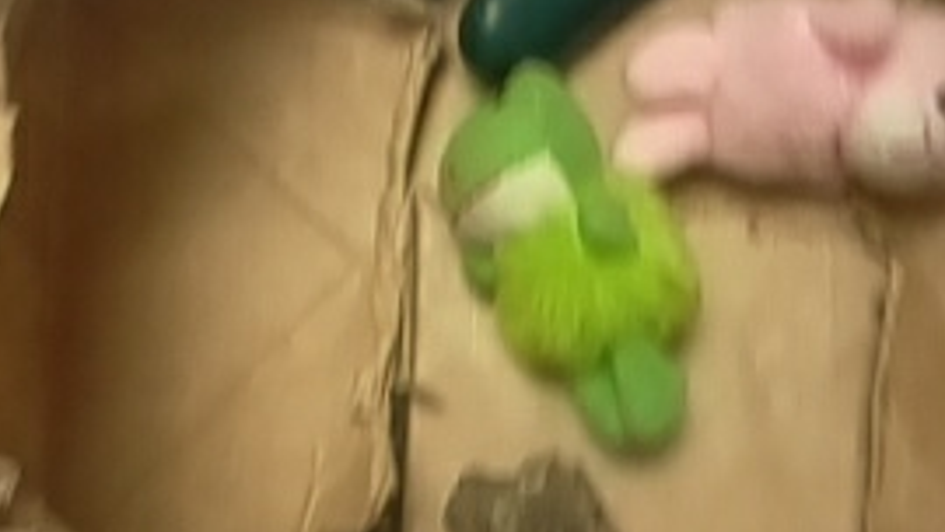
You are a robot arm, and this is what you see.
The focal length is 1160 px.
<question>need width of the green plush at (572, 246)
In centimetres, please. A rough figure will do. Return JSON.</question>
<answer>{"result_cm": 4}</answer>
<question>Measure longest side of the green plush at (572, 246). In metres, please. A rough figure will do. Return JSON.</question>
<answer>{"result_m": 0.07}</answer>
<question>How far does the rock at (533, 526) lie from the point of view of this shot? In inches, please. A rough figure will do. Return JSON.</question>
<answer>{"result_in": 9}</answer>
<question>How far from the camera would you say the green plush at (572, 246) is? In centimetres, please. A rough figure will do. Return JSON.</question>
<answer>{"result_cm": 23}</answer>
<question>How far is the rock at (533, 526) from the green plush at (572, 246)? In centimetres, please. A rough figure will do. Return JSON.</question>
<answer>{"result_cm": 6}</answer>
